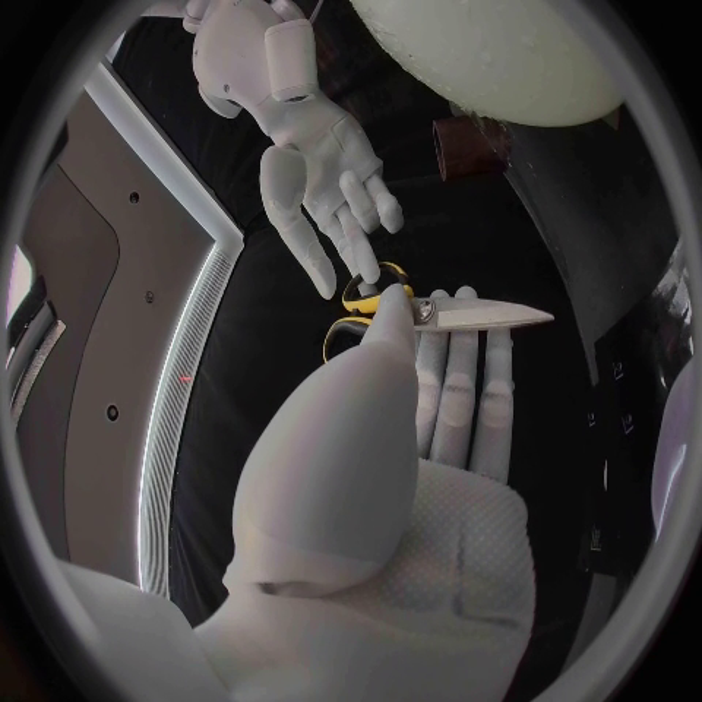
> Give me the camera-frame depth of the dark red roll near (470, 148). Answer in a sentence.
The dark red roll near (470, 148) lies at roughly 8 in from the camera.
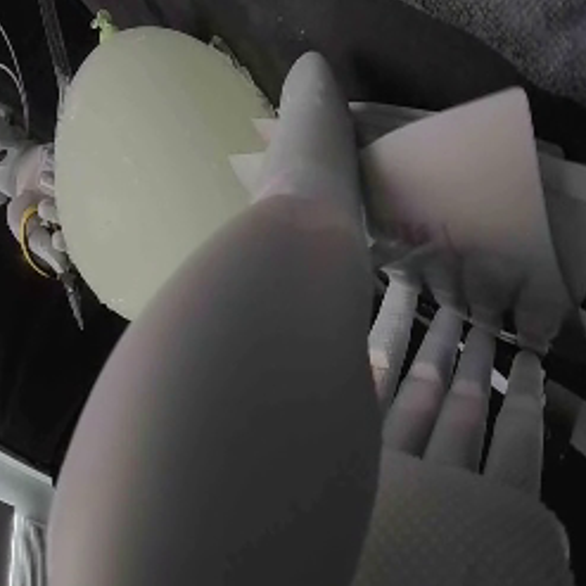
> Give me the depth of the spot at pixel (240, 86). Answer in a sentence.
The spot at pixel (240, 86) lies at roughly 8 in from the camera.
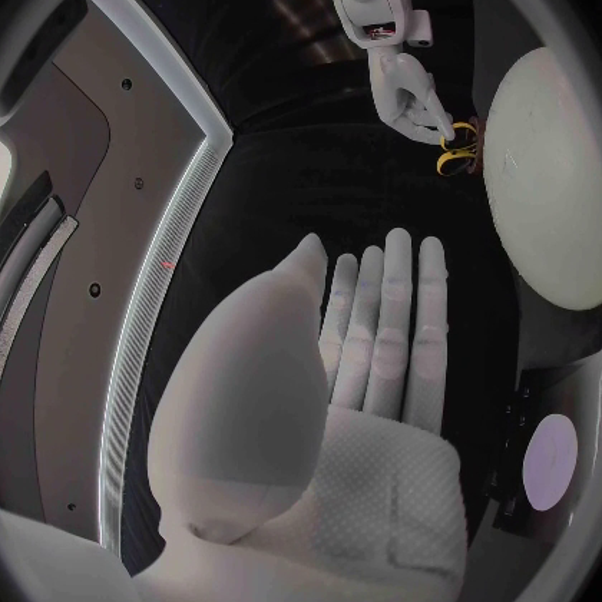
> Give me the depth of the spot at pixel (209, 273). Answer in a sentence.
The spot at pixel (209, 273) lies at roughly 39 in from the camera.
